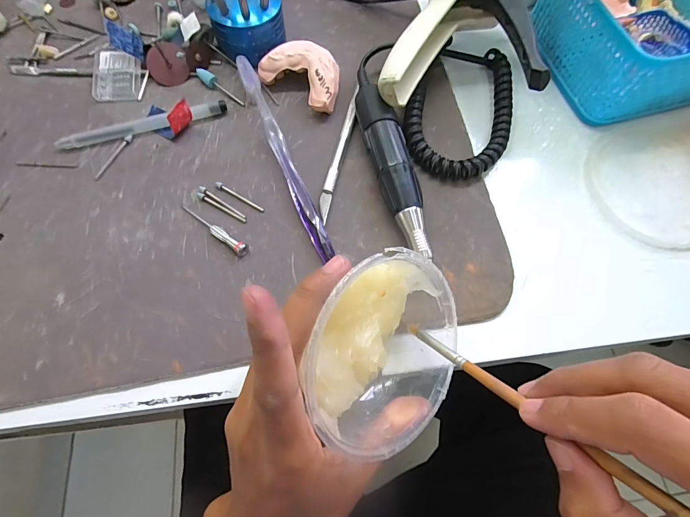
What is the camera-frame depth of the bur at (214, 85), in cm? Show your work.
Edges: (195, 69), (244, 106)
Actual size across the line of sight ~ 5.0 cm
Apparent size = sqrt((244 - 195)**2 + (106 - 69)**2) = 61 px
Focal length ~ 360 px
Distance = focal length * actual size / apparent size = 360 * 5.0 / 61 = 29.5 cm
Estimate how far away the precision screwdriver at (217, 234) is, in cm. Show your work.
Edges: (183, 205), (245, 256)
Actual size across the line of sight ~ 5.4 cm
Apparent size = sqrt((245 - 183)**2 + (256 - 205)**2) = 80 px
Distance = focal length * actual size / apparent size = 360 * 5.4 / 80 = 24.3 cm
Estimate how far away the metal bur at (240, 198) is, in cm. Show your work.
Edges: (215, 183), (263, 212)
Actual size across the line of sight ~ 4.0 cm
Apparent size = sqrt((263 - 215)**2 + (212 - 183)**2) = 56 px
Distance = focal length * actual size / apparent size = 360 * 4.0 / 56 = 25.7 cm
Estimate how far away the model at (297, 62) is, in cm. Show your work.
Edges: (258, 62), (335, 103)
Actual size across the line of sight ~ 6.9 cm
Apparent size = sqrt((335 - 258)**2 + (103 - 62)**2) = 87 px
Distance = focal length * actual size / apparent size = 360 * 6.9 / 87 = 28.6 cm
